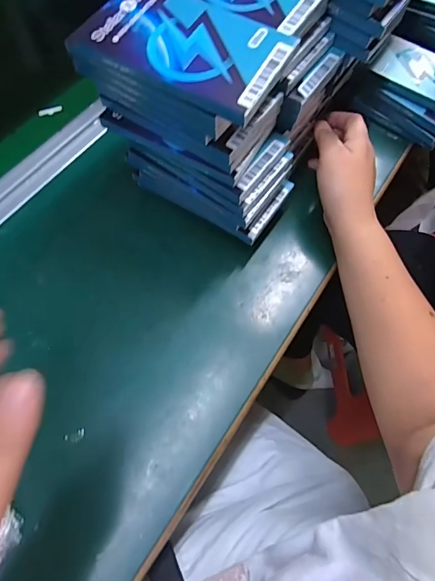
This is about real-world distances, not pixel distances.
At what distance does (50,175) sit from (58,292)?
13.6 centimetres

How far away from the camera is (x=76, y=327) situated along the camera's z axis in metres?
0.378

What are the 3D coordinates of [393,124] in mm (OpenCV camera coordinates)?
(208, -198, 460)

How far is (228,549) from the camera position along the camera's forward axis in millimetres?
371

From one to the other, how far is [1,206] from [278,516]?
416 millimetres

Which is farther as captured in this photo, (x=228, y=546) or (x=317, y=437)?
(x=317, y=437)

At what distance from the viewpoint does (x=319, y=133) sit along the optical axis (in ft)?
1.264

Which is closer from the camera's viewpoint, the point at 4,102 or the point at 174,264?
the point at 174,264

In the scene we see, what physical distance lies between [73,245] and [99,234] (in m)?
0.027

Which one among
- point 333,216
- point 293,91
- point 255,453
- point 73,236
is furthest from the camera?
point 255,453

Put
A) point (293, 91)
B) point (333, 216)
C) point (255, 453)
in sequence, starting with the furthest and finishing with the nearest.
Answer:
point (255, 453)
point (333, 216)
point (293, 91)

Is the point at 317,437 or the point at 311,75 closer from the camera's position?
the point at 311,75

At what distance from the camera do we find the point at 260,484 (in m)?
0.473

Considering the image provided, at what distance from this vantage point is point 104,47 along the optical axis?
265 mm

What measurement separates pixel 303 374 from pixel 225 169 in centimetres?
78.6

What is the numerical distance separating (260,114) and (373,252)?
0.504 ft

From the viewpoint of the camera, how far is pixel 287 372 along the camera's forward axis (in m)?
1.005

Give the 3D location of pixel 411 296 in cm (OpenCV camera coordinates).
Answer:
(16.4, 0.4, 34.3)

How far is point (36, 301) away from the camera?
377 millimetres

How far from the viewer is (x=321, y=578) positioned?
0.237m

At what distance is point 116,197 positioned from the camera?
0.424 meters

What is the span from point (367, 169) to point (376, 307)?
0.130 metres

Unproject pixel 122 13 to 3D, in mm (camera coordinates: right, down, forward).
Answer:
(-66, -193, 267)
